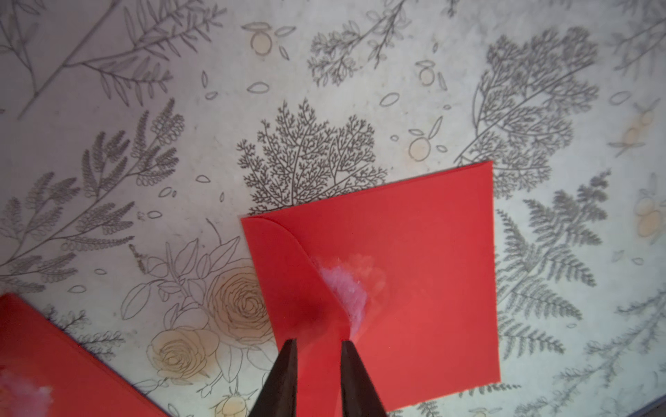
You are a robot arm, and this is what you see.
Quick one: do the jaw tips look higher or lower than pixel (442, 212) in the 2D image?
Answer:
lower
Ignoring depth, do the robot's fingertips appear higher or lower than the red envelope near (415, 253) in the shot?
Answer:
lower
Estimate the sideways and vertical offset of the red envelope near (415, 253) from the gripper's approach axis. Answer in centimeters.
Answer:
right 4.1 cm; up 2.6 cm
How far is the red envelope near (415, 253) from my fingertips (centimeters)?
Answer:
5.4 cm
